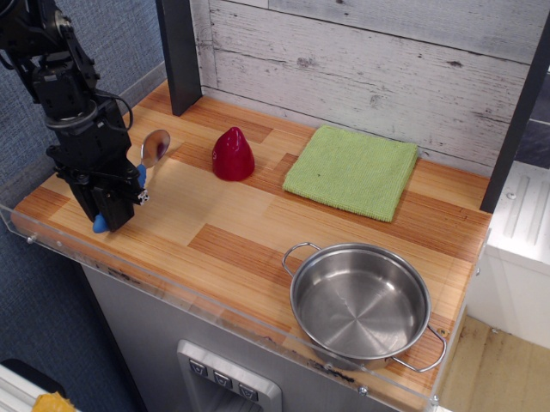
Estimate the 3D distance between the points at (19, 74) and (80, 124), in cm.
5.2
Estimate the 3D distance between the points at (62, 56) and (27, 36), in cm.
8.1
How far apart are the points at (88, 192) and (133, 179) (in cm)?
6.4
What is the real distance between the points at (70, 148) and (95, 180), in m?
0.038
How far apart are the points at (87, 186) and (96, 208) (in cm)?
2.4
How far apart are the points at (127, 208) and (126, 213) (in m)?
0.005
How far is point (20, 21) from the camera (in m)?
0.305
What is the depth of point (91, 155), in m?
0.413
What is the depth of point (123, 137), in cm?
43.7
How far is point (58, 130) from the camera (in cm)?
39.0
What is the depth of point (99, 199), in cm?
43.0
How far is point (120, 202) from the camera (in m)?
0.451
